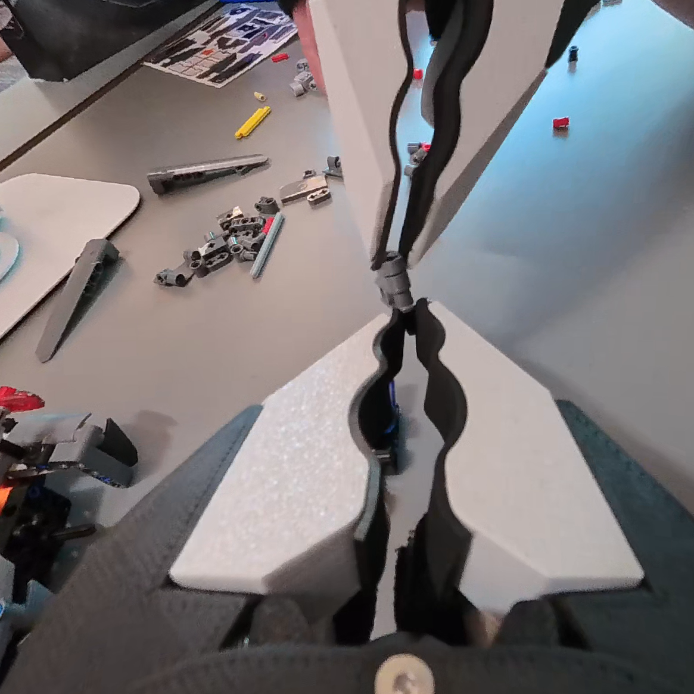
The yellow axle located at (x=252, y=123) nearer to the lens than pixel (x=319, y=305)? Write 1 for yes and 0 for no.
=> 0
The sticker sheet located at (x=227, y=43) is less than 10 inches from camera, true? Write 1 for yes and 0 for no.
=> 0
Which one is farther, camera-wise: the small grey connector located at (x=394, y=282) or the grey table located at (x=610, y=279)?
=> The grey table
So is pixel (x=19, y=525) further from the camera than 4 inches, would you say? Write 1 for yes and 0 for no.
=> 1
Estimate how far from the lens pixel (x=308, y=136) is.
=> About 14.8 inches
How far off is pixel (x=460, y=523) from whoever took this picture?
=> About 2.7 inches
